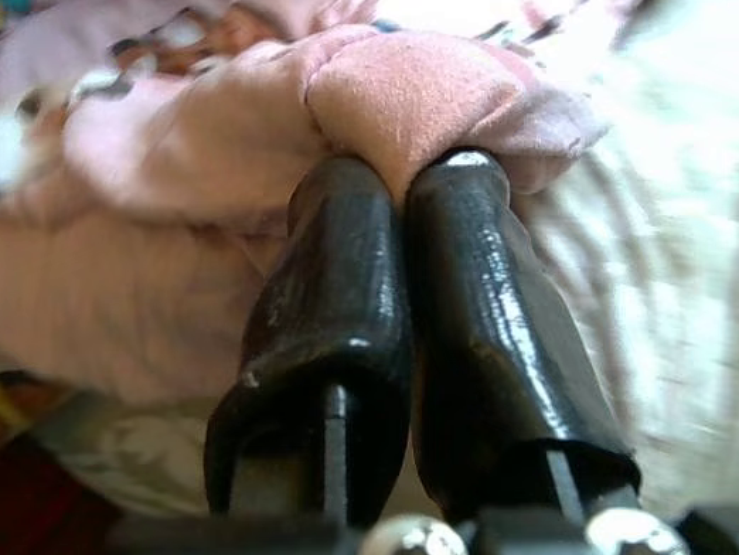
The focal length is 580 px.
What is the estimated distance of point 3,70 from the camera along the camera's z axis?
37.5cm

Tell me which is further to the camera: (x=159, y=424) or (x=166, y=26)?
(x=166, y=26)

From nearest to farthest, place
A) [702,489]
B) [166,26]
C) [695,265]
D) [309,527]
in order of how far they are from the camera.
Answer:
[309,527], [702,489], [695,265], [166,26]

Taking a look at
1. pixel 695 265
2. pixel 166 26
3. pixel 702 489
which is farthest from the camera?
pixel 166 26

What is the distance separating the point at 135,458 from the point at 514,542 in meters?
0.361

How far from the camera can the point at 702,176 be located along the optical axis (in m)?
0.436

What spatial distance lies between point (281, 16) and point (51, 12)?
197 mm

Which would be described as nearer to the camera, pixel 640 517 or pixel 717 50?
pixel 640 517

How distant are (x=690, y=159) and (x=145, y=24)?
0.491m

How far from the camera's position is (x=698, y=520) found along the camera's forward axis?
0.176ft

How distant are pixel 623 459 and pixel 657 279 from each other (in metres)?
0.353

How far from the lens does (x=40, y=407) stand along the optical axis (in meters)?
0.351

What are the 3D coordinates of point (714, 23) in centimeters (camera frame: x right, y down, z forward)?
(33.9, -25.0, 54.0)

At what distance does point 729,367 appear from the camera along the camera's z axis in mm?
352

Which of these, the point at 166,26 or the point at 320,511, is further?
the point at 166,26

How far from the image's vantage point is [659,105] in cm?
48.0

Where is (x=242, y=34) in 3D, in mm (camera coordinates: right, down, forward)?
(-109, -208, 475)

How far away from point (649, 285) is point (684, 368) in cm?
6.1

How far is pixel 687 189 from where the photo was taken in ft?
1.408

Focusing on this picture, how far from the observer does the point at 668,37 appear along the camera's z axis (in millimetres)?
530

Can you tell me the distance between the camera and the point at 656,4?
558 mm

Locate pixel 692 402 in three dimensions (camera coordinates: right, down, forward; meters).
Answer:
(0.194, 0.075, 0.339)

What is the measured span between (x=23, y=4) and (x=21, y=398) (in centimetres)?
34.5
